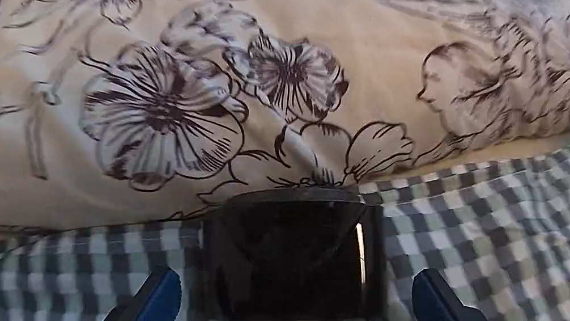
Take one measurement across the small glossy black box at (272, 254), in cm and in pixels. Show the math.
Actual span ≈ 6.8 cm
Endpoints: (204, 254), (385, 254)
Apparent span = 385 - 204 = 181 px
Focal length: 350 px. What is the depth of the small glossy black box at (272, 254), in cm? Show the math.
Depth = focal length * actual span / apparent span = 350 * 6.8 / 181 = 13.1 cm
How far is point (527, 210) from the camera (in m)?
0.160
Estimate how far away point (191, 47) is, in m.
0.148
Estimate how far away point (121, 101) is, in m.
0.135
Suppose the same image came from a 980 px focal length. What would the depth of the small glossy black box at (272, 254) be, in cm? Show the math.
Depth = focal length * actual span / apparent span = 980 * 6.8 / 181 = 36.8 cm
